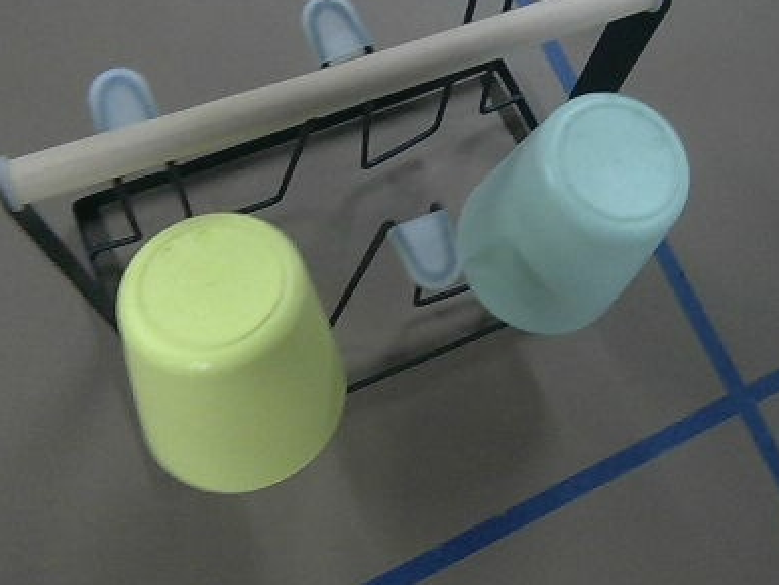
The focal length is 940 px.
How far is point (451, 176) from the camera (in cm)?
48.6
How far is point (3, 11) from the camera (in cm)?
48.4
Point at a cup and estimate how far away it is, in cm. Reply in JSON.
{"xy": [235, 368], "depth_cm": 28.0}
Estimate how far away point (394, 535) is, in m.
0.427
